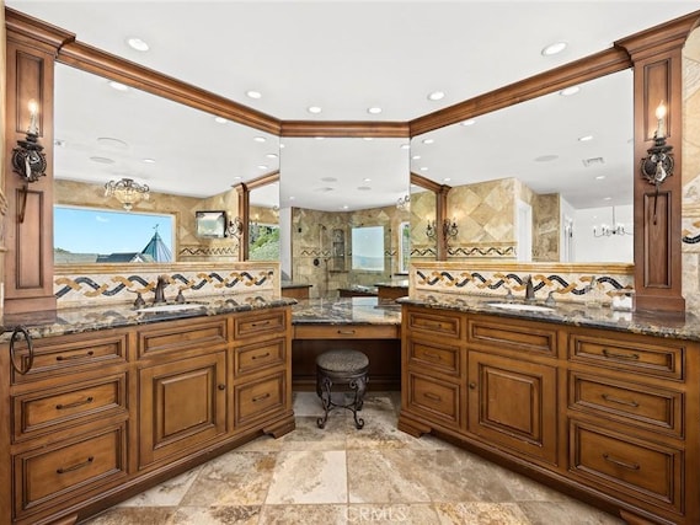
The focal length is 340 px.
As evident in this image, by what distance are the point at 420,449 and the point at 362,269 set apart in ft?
7.27

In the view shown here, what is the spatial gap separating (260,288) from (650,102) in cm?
292

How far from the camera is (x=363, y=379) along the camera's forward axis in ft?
8.39

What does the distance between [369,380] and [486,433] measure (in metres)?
1.31

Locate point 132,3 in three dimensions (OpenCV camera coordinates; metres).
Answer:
(-1.07, -1.27, 1.62)

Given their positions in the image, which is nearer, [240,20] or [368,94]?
[240,20]

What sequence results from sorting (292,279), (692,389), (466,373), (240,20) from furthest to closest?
(292,279)
(466,373)
(240,20)
(692,389)

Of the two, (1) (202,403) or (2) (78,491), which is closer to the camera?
(2) (78,491)

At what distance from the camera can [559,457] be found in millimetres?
1793

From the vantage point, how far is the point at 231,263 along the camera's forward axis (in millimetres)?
2746

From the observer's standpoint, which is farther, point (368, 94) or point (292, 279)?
point (292, 279)

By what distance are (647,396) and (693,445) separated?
0.72 feet

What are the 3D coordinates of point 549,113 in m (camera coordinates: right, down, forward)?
(1.42, -1.06, 2.44)

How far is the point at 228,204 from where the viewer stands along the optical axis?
9.07 feet

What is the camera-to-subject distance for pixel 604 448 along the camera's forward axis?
1.66 m

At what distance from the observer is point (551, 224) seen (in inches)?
93.6

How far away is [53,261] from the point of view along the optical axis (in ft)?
6.13

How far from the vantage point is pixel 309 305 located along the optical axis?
11.3ft

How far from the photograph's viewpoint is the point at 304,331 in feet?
8.62

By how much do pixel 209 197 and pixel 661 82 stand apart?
2980 mm

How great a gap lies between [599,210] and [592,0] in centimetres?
115

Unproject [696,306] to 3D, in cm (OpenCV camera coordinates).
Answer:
(190, 24, 189)

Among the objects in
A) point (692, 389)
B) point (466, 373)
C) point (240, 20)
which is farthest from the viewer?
point (466, 373)
